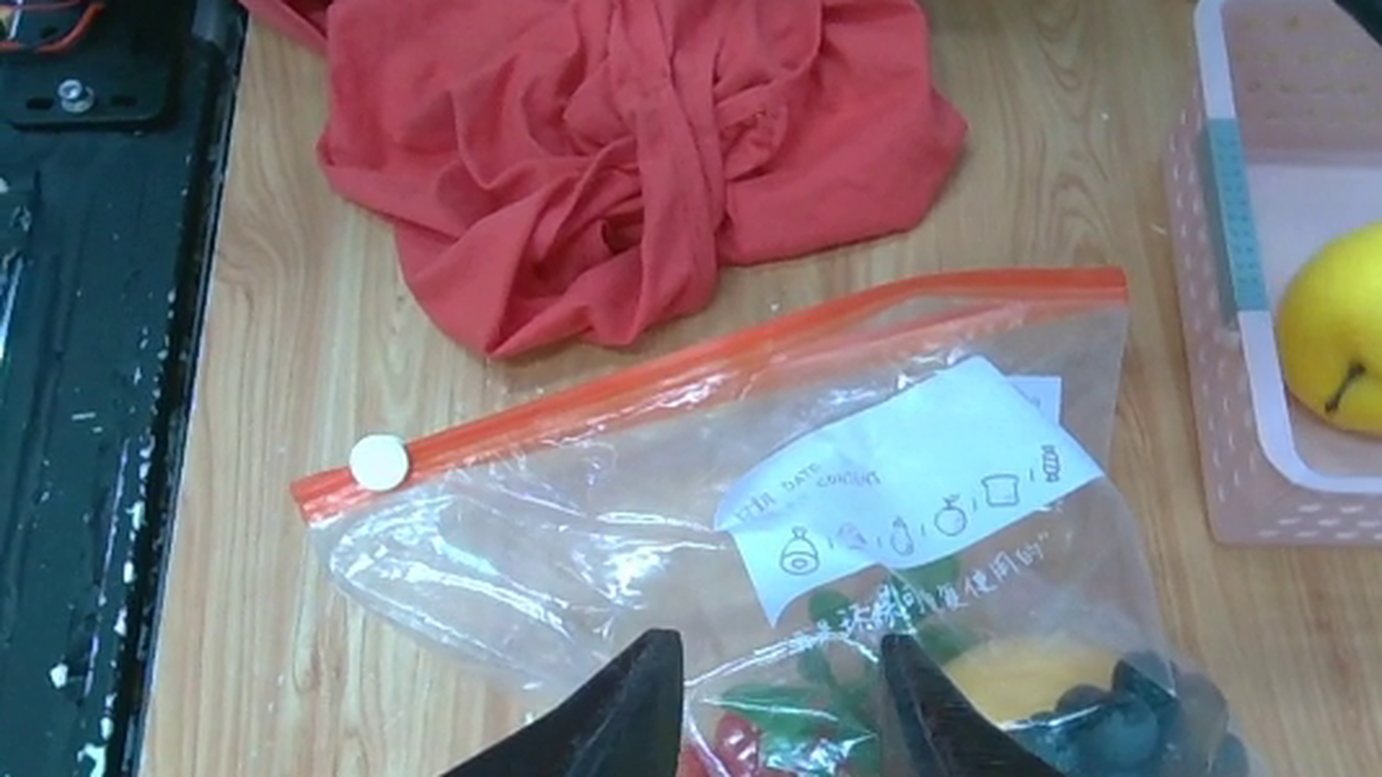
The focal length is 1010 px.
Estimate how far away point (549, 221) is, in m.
0.390
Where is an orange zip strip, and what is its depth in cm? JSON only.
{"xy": [733, 363], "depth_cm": 28.6}
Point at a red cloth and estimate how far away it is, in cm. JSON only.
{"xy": [596, 107], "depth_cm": 40.6}
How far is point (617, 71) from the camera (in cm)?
40.6
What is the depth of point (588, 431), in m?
0.285
